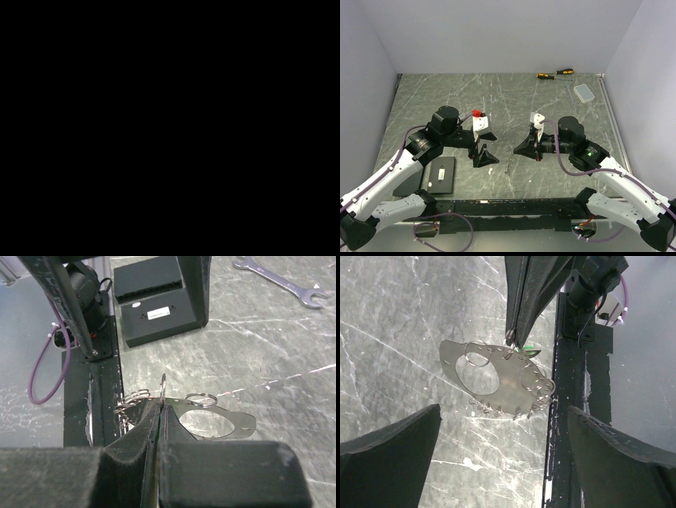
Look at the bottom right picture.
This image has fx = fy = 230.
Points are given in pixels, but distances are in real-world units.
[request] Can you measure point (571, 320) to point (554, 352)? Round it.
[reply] It comes to 8 cm.
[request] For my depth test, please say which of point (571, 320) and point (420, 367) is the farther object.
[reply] My answer is point (571, 320).
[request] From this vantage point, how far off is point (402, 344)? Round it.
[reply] 42 cm, roughly.
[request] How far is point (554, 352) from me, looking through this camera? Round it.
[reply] Estimated at 46 cm.
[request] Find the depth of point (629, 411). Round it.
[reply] The camera is 43 cm from point (629, 411).
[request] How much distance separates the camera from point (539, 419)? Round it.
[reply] I'd say 40 cm.
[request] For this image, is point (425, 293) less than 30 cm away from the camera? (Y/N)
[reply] N
